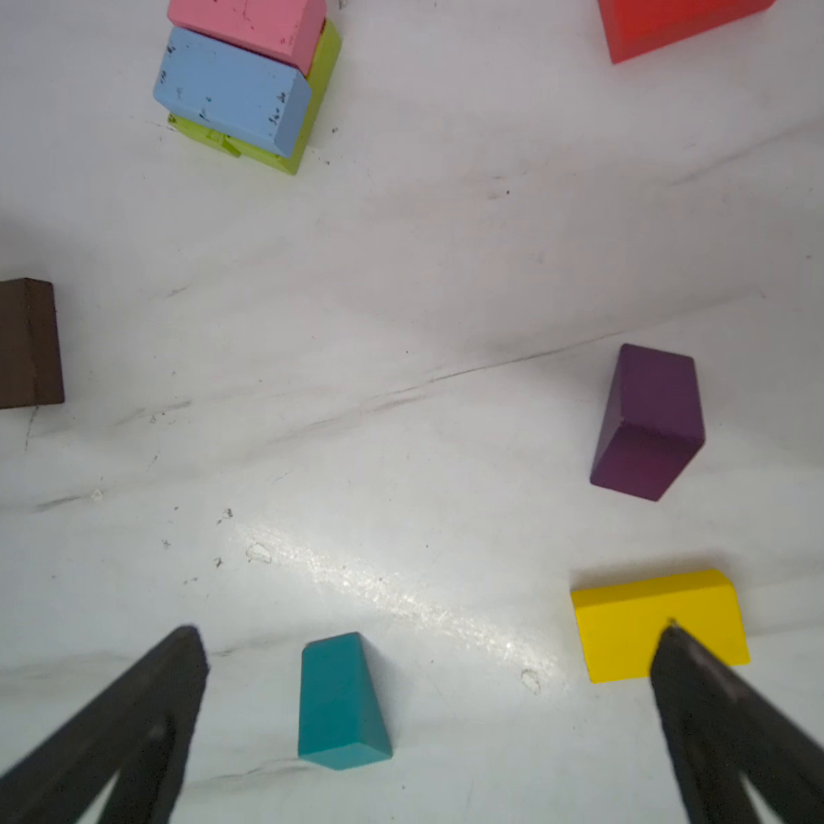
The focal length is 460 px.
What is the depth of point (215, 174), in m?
0.224
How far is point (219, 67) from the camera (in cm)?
19.0
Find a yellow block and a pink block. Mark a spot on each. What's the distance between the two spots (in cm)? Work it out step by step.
Yellow block: at (622, 616), depth: about 18.3 cm
Pink block: at (270, 27), depth: about 18.6 cm
Gap across the image: about 26.2 cm
Depth gap = 18.6 - 18.3 = 0.3 cm
Distance = sqrt(gap across the image^2 + depth gap^2) = sqrt(26.2^2 + 0.3^2) = 26.2 cm
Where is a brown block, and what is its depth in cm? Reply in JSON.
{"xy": [18, 307], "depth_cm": 23.0}
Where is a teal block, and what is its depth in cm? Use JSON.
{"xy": [342, 730], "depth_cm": 19.4}
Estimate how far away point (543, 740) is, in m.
0.206
